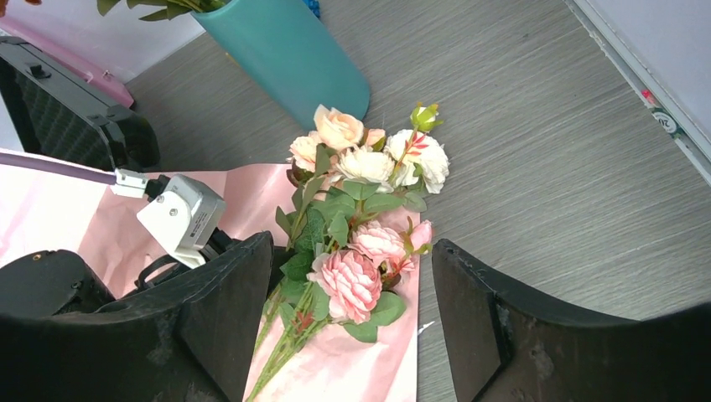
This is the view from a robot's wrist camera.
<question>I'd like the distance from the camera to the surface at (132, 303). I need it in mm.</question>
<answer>About 78 mm.</answer>
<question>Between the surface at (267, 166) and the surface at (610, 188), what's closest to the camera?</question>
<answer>The surface at (610, 188).</answer>
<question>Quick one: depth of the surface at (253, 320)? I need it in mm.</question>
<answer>About 125 mm.</answer>
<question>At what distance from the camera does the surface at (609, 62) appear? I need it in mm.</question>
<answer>About 368 mm.</answer>
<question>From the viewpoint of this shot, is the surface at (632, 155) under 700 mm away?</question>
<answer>Yep.</answer>
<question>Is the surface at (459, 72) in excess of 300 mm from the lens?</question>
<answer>Yep.</answer>
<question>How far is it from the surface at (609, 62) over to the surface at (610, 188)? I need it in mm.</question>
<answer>About 135 mm.</answer>
